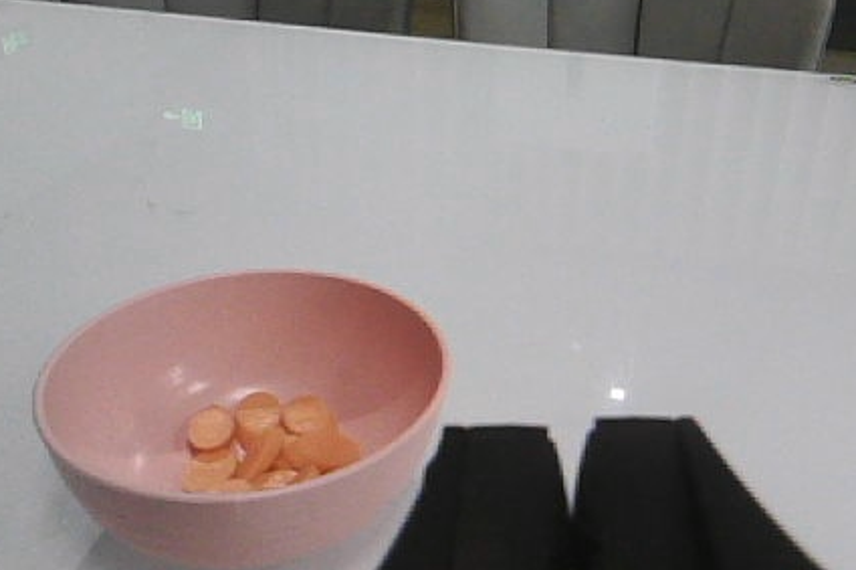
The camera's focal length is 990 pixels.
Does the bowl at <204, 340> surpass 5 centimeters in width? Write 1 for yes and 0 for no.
1
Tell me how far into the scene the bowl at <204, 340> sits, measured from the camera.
0.385 meters
